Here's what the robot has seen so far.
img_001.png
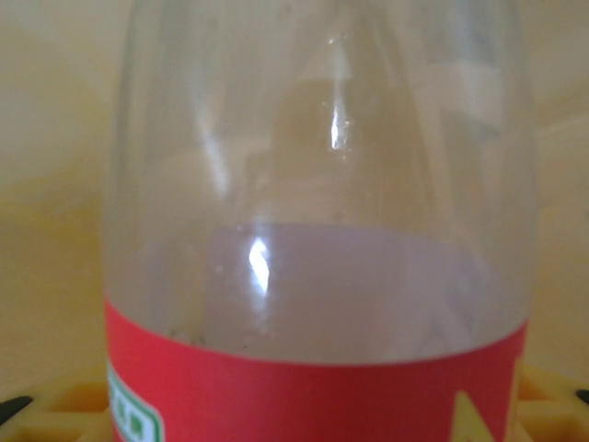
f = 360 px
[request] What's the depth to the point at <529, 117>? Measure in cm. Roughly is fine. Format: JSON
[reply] {"answer_cm": 35}
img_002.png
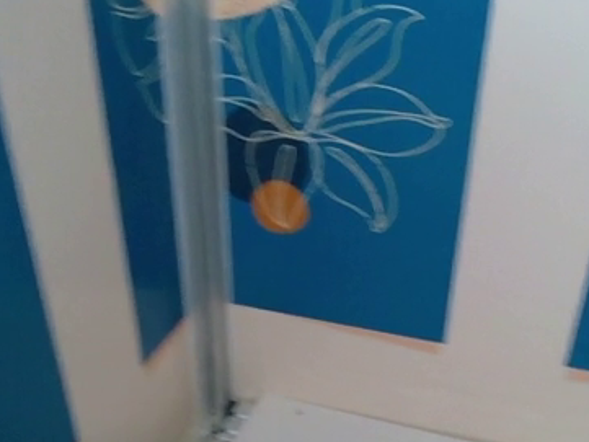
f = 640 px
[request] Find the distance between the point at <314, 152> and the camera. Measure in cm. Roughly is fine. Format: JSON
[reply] {"answer_cm": 64}
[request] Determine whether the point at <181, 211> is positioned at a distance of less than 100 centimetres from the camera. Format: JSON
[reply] {"answer": true}
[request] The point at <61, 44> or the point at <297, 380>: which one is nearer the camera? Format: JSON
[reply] {"answer": "point at <61, 44>"}
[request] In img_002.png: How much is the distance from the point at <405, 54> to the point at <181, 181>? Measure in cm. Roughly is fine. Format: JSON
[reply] {"answer_cm": 26}
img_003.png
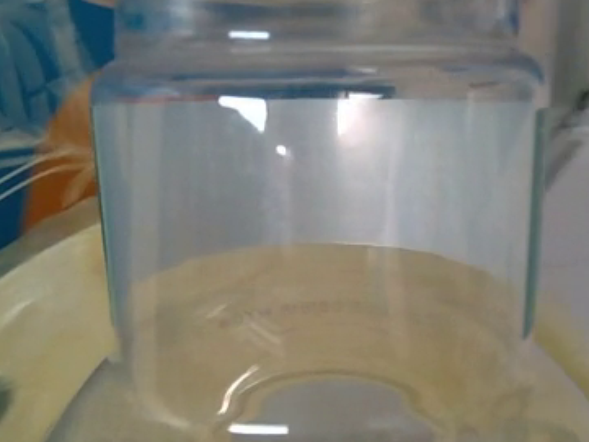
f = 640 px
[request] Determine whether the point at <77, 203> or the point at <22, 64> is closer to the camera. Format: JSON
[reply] {"answer": "point at <22, 64>"}
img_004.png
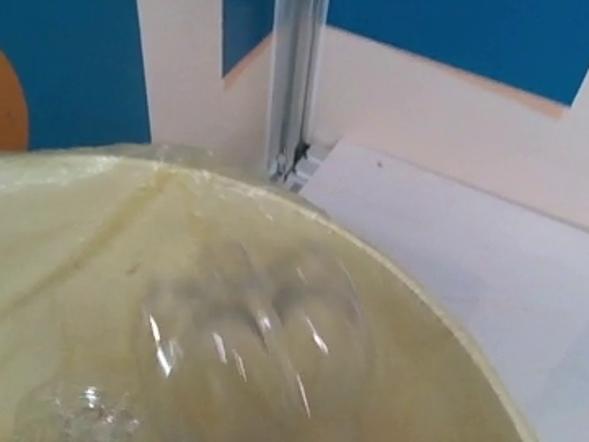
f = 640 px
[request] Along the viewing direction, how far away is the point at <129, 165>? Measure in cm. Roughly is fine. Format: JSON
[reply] {"answer_cm": 23}
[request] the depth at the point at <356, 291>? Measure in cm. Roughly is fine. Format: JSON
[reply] {"answer_cm": 21}
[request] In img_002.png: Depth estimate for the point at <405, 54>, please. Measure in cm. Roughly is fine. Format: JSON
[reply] {"answer_cm": 57}
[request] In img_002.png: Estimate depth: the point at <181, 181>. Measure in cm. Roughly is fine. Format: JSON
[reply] {"answer_cm": 66}
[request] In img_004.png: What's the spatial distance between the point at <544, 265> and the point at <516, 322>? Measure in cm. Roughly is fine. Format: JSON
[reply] {"answer_cm": 9}
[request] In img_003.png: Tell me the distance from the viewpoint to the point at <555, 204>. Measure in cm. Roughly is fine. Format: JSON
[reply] {"answer_cm": 56}
